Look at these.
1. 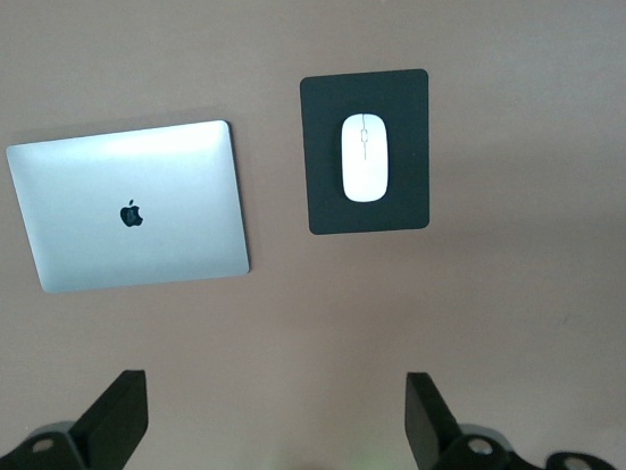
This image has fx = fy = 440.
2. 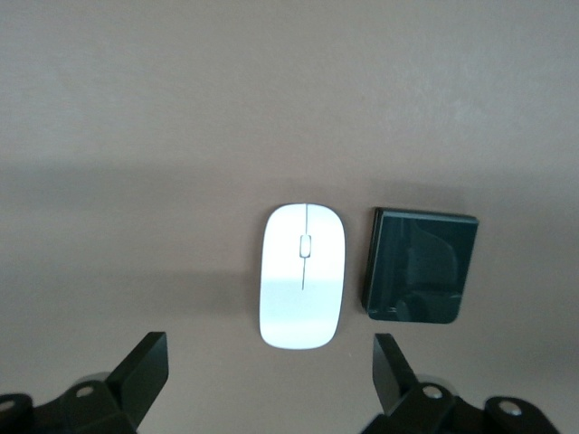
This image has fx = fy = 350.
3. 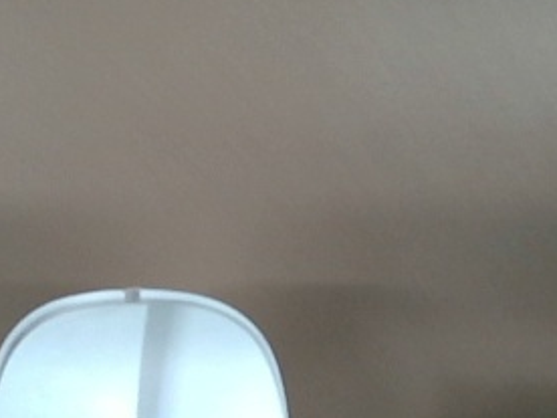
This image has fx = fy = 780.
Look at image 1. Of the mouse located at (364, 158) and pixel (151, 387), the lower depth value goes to the mouse located at (364, 158).
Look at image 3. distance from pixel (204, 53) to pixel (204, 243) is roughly 0.049 metres
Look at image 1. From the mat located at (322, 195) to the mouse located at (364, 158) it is 0.079 metres.
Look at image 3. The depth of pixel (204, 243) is 0.206 metres.
